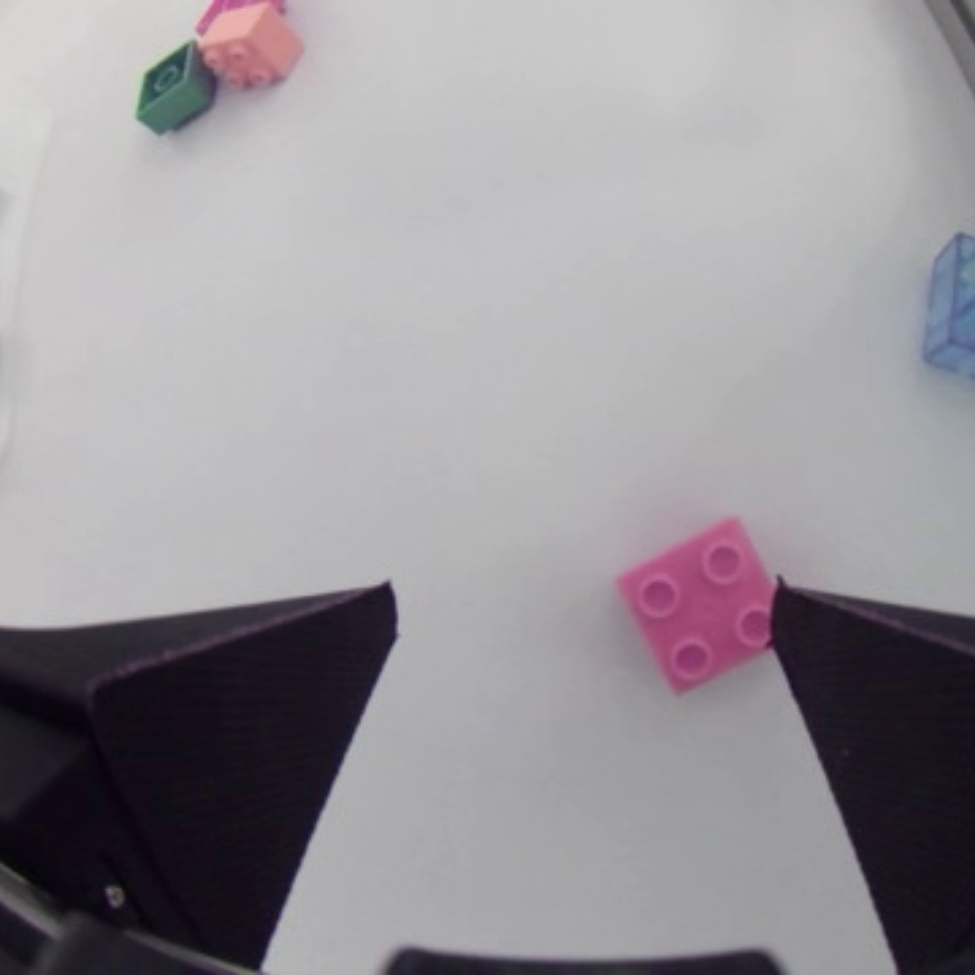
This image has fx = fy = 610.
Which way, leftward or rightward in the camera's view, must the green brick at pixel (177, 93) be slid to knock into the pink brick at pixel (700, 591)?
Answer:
rightward
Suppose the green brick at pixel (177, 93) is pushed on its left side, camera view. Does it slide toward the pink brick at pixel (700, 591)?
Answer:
yes
